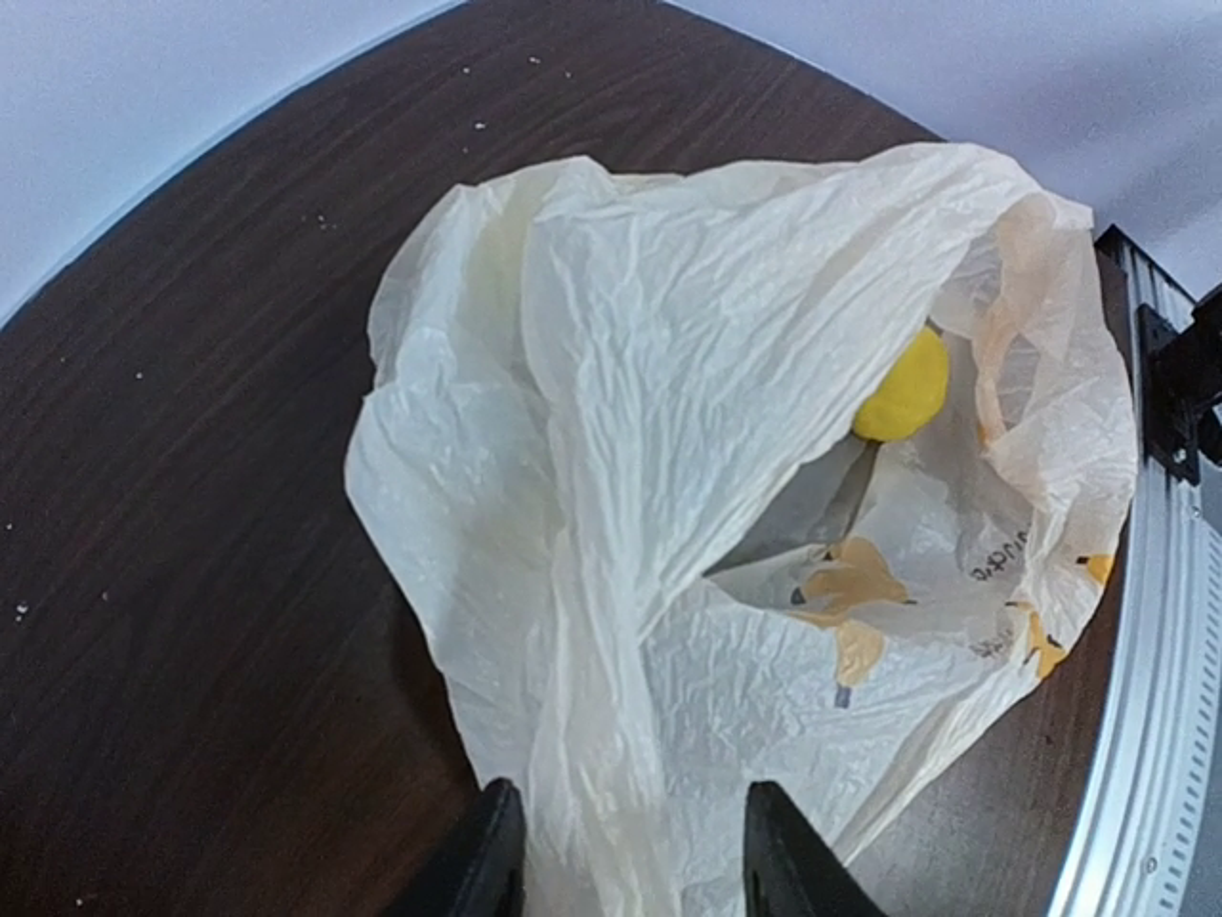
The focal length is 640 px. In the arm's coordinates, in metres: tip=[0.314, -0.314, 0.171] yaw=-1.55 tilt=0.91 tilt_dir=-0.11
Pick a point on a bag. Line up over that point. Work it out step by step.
Bag: at (617, 354)
Going straight down, the gripper lands at: (566, 793)
Error right in the image ≈ -0.003 m
Error up in the image ≈ 0.089 m
Image right, in the arm's axes = (cos(yaw), sin(yaw)) = (cos(-1.55), sin(-1.55)) = (0.021, -1.000)
Image up, in the arm's axes = (-sin(yaw), cos(yaw)) = (1.000, 0.021)
Move = error right × image right + error up × image up = -0.003 × (0.021, -1.000) + 0.089 × (1.000, 0.021) = (0.089, 0.005) m
Target = tip + move = (0.314, -0.314) + (0.089, 0.005) = (0.403, -0.309) m
Length of the move = √(0.089² + 0.005²) = 0.089 m
Lined up to begin with (within 0.02 m)? 0.089 ≥ 0.02, so no
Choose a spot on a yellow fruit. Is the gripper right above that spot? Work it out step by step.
Yellow fruit: at (909, 396)
Going straight down, the gripper lands at: (566, 793)
Error right in the image ≈ 0.156 m
Error up in the image ≈ 0.174 m
Image right, in the arm's axes = (cos(yaw), sin(yaw)) = (cos(-1.55), sin(-1.55)) = (0.021, -1.000)
Image up, in the arm's axes = (-sin(yaw), cos(yaw)) = (1.000, 0.021)
Move = error right × image right + error up × image up = 0.156 × (0.021, -1.000) + 0.174 × (1.000, 0.021) = (0.177, -0.152) m
Target = tip + move = (0.314, -0.314) + (0.177, -0.152) = (0.491, -0.466) m
Length of the move = √(0.177² + (-0.152)²) = 0.233 m
Lined up (within 0.02 m)? 0.233 ≥ 0.02, so no
